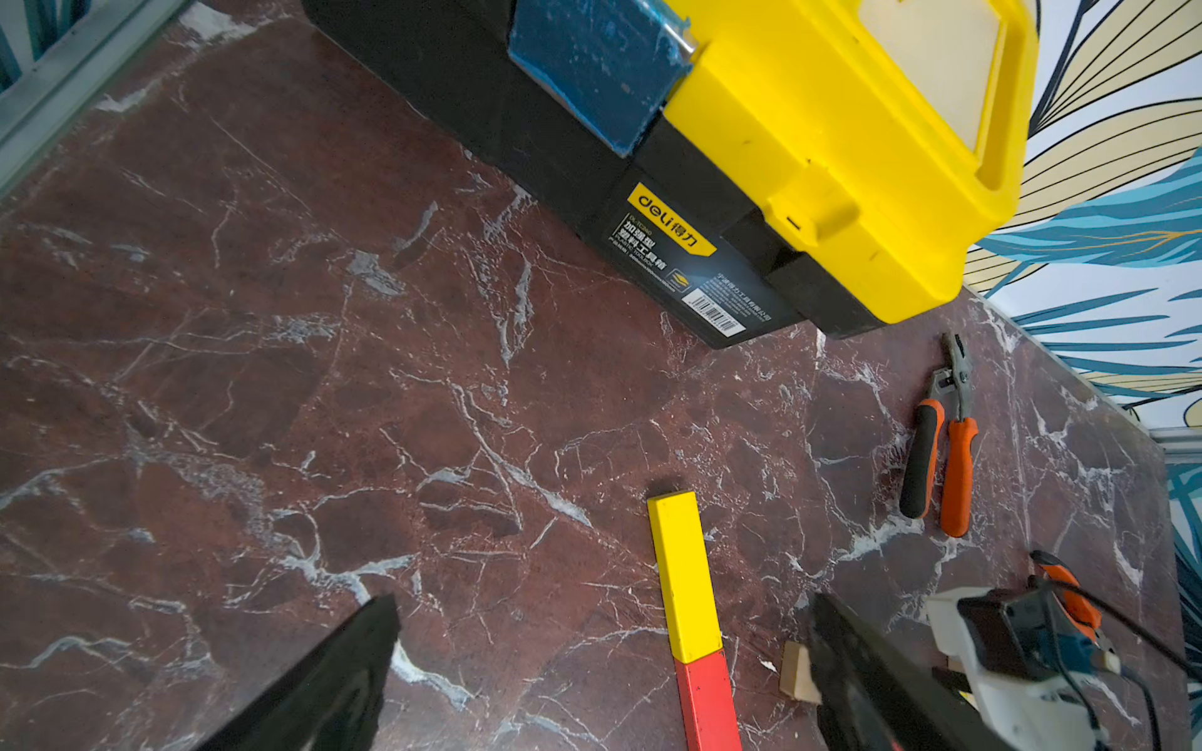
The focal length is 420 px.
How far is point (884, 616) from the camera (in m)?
0.339
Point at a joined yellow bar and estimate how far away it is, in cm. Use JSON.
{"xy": [695, 634], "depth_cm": 25.7}
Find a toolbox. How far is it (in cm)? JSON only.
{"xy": [778, 152], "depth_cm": 15.8}
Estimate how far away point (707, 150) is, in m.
0.170
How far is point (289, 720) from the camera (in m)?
0.063
